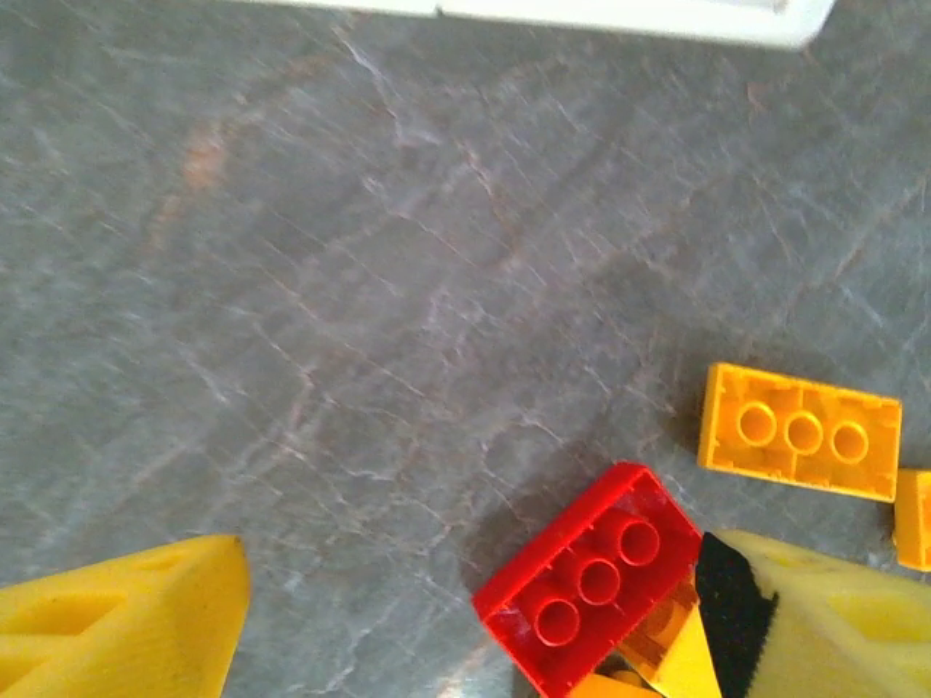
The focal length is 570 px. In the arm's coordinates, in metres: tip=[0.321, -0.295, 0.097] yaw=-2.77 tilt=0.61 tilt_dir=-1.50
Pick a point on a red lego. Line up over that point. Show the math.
Red lego: pixel (589, 578)
Going straight down, the gripper lands at: (414, 498)
Offset right in the image ≈ 0.050 m
Offset up in the image ≈ -0.021 m
Image right, in the arm's axes = (cos(yaw), sin(yaw)) = (cos(-2.77), sin(-2.77)) = (-0.932, -0.363)
Image up, in the arm's axes = (-sin(yaw), cos(yaw)) = (0.363, -0.932)
Move = offset right · image right + offset up · image up = 0.050 · (-0.932, -0.363) + (-0.021) · (0.363, -0.932) = (-0.054, 0.001) m
New position = tip + move = (0.321, -0.295) + (-0.054, 0.001) = (0.267, -0.294) m
Distance to move = √((-0.054)² + 0.001²) = 0.054 m
Already lined up (within 0.02 m)? 0.054 ≥ 0.02, so no
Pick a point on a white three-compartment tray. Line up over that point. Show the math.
White three-compartment tray: pixel (767, 22)
Going straight down, the gripper lands at: (414, 498)
Offset right in the image ≈ 0.106 m
Offset up in the image ≈ 0.144 m
Image right, in the arm's axes = (cos(yaw), sin(yaw)) = (cos(-2.77), sin(-2.77)) = (-0.932, -0.363)
Image up, in the arm's axes = (-sin(yaw), cos(yaw)) = (0.363, -0.932)
Move = offset right · image right + offset up · image up = 0.106 · (-0.932, -0.363) + 0.144 · (0.363, -0.932) = (-0.047, -0.173) m
New position = tip + move = (0.321, -0.295) + (-0.047, -0.173) = (0.274, -0.468) m
Distance to move = √((-0.047)² + (-0.173)²) = 0.179 m
Already lined up (within 0.02 m)? 0.179 ≥ 0.02, so no
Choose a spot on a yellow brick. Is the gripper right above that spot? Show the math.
Yellow brick: pixel (774, 428)
Going straight down, the gripper lands at: (414, 498)
Offset right in the image ≈ 0.107 m
Offset up in the image ≈ 0.021 m
Image right, in the arm's axes = (cos(yaw), sin(yaw)) = (cos(-2.77), sin(-2.77)) = (-0.932, -0.363)
Image up, in the arm's axes = (-sin(yaw), cos(yaw)) = (0.363, -0.932)
Move = offset right · image right + offset up · image up = 0.107 · (-0.932, -0.363) + 0.021 · (0.363, -0.932) = (-0.092, -0.058) m
New position = tip + move = (0.321, -0.295) + (-0.092, -0.058) = (0.229, -0.353) m
Distance to move = √((-0.092)² + (-0.058)²) = 0.109 m
Lined up (within 0.02 m)? 0.109 ≥ 0.02, so no
